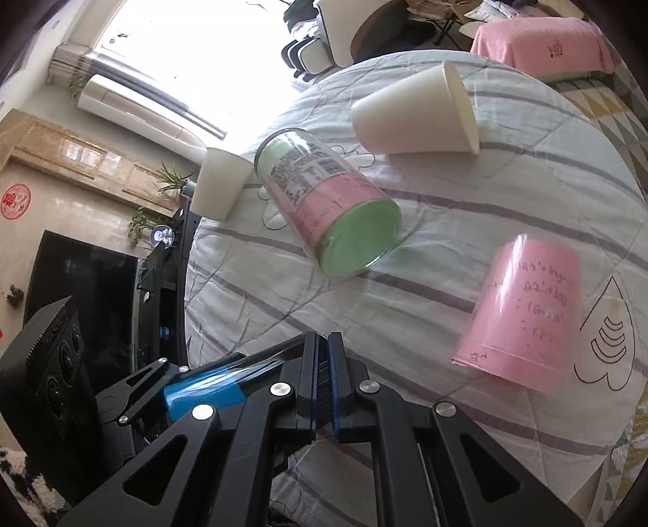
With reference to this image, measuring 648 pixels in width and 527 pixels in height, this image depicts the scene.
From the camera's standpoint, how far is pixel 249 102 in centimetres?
218.6

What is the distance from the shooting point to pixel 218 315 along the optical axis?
28.0 cm

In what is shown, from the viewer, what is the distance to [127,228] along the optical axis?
160.9cm

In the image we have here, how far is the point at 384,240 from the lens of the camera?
0.168m

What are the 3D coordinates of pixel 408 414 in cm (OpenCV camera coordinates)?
(2.9, 4.5, 7.0)

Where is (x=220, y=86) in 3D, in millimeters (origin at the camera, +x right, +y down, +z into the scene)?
(-1096, -2121, 2012)

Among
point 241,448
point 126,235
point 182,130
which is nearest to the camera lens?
point 241,448

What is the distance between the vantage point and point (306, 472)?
0.168 metres

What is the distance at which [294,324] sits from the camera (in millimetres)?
214

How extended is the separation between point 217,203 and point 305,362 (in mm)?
265

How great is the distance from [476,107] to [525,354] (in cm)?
20.8

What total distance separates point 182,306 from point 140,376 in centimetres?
151.4

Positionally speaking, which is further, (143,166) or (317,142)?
(143,166)

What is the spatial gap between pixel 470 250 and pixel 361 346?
0.101 m

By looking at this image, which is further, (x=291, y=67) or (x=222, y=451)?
(x=291, y=67)

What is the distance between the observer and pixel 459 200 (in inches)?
6.03

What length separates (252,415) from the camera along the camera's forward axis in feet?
0.219

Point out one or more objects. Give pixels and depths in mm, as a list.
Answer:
- pink cup (523,320): 75 mm
